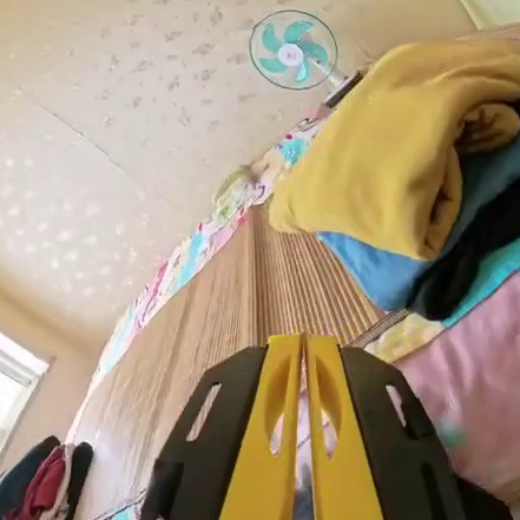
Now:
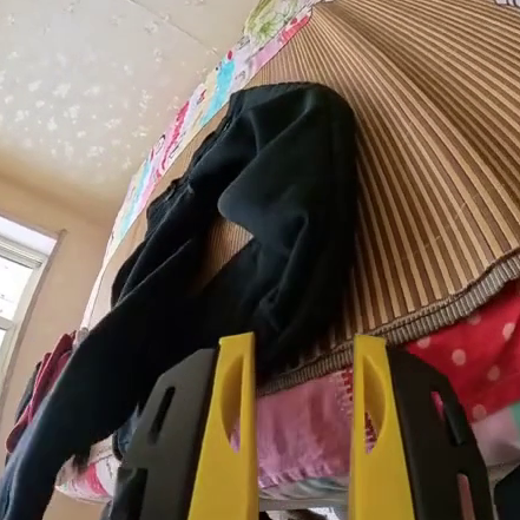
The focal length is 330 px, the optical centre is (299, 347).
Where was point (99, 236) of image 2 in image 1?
[86, 367]
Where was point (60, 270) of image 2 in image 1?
[49, 391]
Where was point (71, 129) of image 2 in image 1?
[70, 270]
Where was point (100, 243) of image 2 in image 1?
[86, 374]
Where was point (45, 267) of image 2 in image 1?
[35, 386]
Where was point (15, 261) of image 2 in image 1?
[10, 376]
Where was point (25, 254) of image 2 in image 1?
[19, 371]
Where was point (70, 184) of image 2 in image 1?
[65, 316]
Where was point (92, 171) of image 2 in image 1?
[85, 308]
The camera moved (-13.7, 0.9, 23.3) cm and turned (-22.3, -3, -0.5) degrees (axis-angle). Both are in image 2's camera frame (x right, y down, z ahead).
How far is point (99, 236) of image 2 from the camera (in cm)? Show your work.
Same point in image 1: (86, 367)
Lens distortion: too large to triangulate
Depth: about 176.4 cm
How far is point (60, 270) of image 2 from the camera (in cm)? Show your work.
Same point in image 1: (49, 391)
Lens distortion: too large to triangulate
Depth: about 155.3 cm
